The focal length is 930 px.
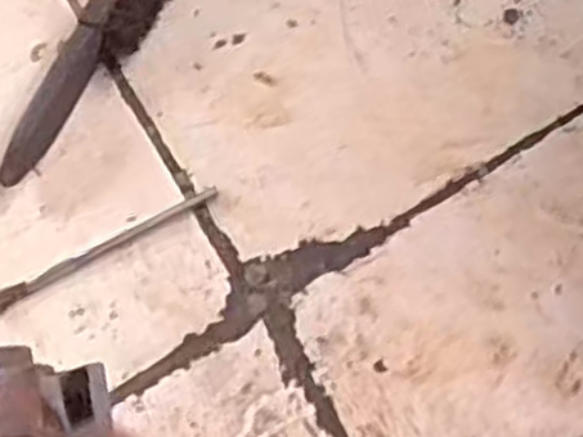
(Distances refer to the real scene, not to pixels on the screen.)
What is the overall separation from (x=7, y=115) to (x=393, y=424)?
0.343m

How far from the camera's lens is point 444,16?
2.196 feet

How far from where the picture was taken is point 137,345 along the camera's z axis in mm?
617

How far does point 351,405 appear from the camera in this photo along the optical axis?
59.8 centimetres

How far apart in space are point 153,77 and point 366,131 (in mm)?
159

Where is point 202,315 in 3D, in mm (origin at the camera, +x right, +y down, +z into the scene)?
(-58, 62, 621)

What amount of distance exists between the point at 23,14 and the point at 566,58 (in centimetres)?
40.2

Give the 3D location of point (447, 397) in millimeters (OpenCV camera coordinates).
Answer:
(97, 110, 593)

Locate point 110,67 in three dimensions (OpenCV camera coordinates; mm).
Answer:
(-133, -111, 673)

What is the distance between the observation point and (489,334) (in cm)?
60.5

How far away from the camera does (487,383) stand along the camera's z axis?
0.593 m

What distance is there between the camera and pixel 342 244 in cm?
62.9

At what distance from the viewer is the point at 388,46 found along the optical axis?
26.18 inches

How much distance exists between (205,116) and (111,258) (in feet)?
0.390

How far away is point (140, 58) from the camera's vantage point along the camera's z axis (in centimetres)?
67.3

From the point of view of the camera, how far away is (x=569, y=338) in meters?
0.598
